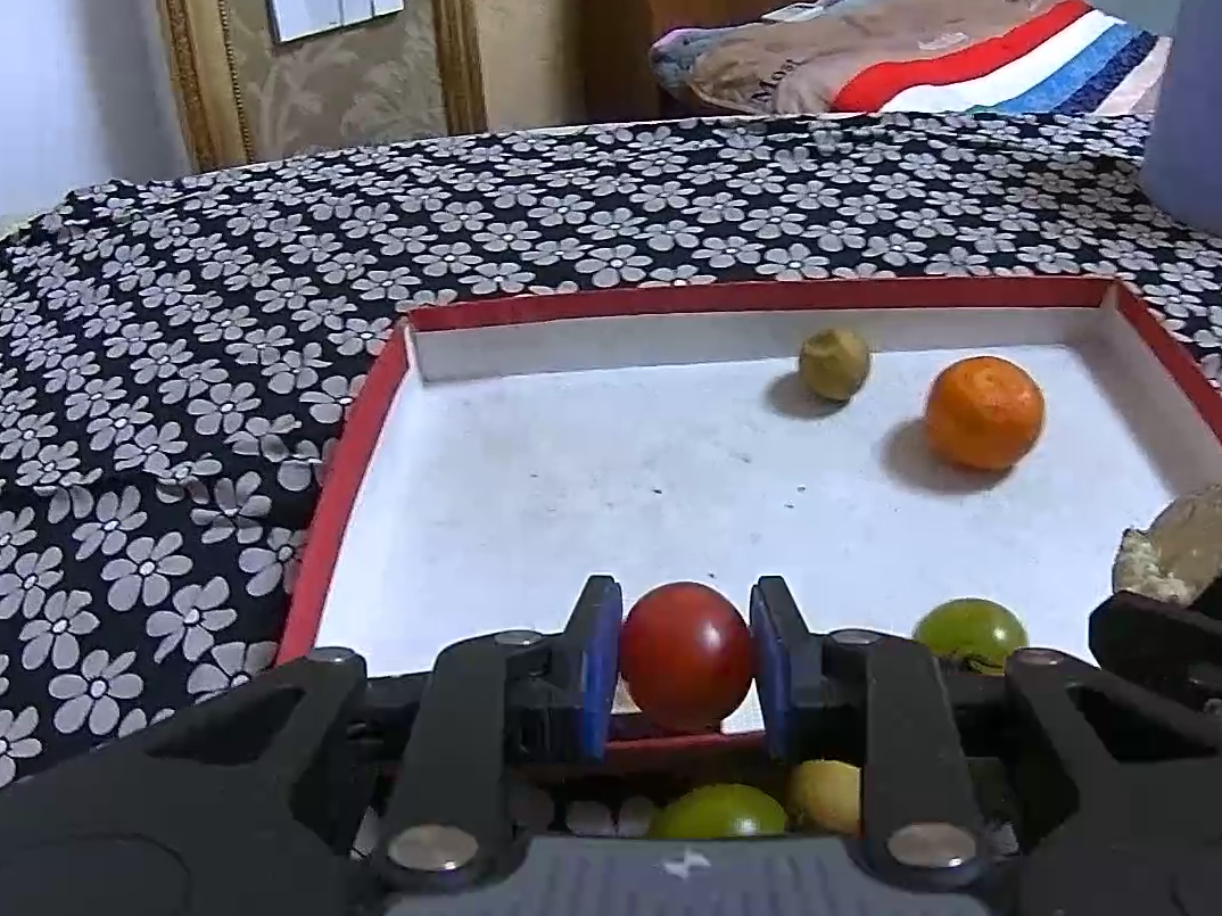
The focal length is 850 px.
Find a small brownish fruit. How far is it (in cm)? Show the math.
Location: (832, 365)
Opposite edges: (807, 390), (860, 337)
Size in pixels = √((860 − 807)² + (390 − 337)²) = 75 px
Real size ≈ 2.9 cm
Distance from the camera = focal length × real size / size in pixels = 850 × 2.9 / 75 = 32.9 cm
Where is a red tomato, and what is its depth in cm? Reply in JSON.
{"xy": [685, 652], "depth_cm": 13.4}
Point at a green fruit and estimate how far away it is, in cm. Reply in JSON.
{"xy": [968, 629], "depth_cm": 21.2}
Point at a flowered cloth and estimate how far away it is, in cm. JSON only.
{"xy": [124, 434], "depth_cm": 33.5}
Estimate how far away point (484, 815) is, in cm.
6.5
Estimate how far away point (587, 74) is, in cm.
126.4
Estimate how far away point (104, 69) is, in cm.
76.7
